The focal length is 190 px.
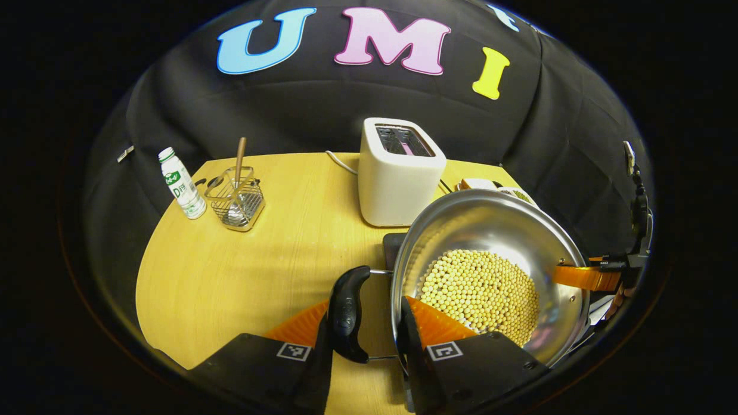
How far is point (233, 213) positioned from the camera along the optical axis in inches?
12.44

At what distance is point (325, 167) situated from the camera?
0.541 metres

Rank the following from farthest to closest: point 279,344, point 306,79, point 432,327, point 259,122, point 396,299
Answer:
point 259,122 → point 306,79 → point 396,299 → point 432,327 → point 279,344

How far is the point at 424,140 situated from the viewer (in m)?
0.339

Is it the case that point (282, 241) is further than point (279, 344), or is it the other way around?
point (282, 241)

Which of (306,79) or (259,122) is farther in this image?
(259,122)

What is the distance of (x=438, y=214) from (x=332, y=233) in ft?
0.793

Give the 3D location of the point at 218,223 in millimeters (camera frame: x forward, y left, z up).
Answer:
(338, 343, -37)

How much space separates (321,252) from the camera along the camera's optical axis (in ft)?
1.104

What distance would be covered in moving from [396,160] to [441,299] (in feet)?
0.699

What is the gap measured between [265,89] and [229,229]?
0.499m

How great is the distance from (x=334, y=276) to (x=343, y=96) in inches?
23.27

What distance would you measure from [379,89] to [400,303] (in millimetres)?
660

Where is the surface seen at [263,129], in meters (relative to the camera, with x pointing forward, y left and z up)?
(0.556, 0.374, 0.314)

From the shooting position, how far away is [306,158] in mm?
575

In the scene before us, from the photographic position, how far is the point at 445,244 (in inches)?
8.37

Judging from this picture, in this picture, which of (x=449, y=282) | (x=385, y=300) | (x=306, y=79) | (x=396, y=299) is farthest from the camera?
(x=306, y=79)

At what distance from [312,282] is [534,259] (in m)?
0.361

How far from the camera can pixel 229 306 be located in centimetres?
21.9

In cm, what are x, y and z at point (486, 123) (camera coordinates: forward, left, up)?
(64.0, -50.1, 41.4)

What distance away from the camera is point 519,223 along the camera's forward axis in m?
0.207

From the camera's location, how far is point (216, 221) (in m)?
0.340

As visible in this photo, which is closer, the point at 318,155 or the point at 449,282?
the point at 449,282
